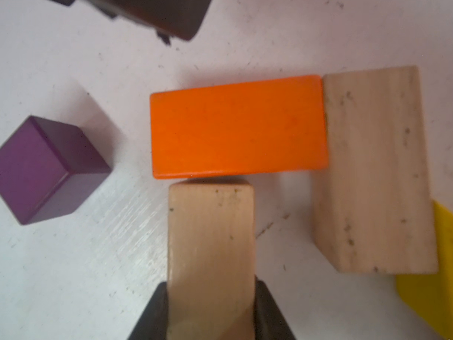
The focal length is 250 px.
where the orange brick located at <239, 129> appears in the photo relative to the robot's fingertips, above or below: above
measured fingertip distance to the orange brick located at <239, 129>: 5.9 cm
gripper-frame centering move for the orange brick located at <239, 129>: right: 0.7 cm, then up: 5.6 cm
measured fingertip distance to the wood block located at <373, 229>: 5.9 cm
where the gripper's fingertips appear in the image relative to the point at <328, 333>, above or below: above
